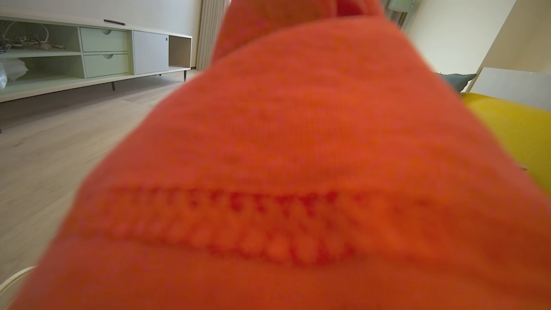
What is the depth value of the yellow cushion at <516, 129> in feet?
3 feet

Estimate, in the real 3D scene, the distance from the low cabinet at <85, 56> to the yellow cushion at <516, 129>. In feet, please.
7 feet

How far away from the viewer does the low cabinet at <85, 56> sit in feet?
4 feet

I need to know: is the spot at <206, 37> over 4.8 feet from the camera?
yes

